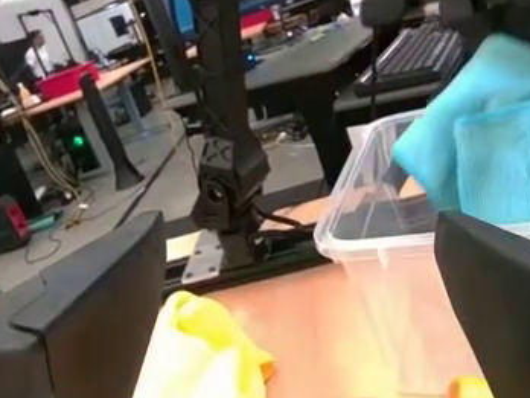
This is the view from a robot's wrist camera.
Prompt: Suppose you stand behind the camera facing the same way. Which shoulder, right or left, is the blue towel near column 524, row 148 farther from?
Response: left

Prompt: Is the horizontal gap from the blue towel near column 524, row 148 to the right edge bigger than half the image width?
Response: no

